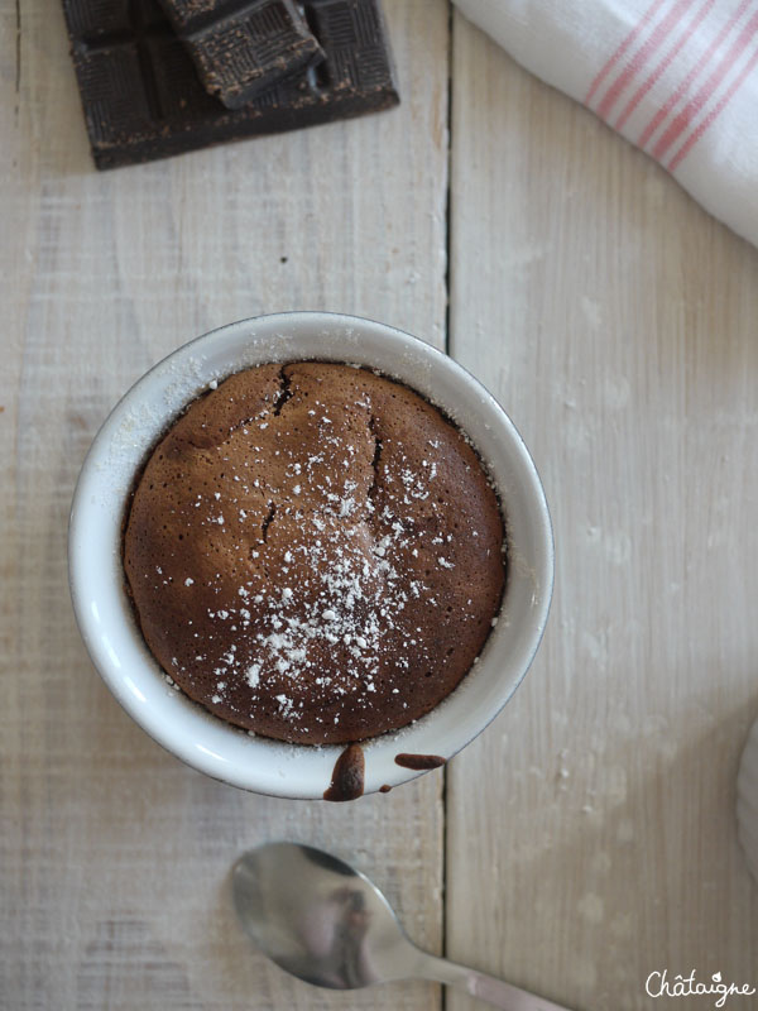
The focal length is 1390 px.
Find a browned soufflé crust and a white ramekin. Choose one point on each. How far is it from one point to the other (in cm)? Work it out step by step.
Browned soufflé crust: at (313, 552), depth ≈ 26.9 cm
White ramekin: at (114, 600), depth ≈ 27.8 cm
Offset across the image ≈ 4.1 cm
Depth offset = 27.8 - 26.9 = 0.9 cm
Total distance = √(offset across the image² + depth offset²) = √(4.1² + 0.9²) = 4.2 cm
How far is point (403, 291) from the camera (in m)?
0.317
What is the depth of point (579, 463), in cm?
31.9
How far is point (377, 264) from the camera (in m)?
0.317
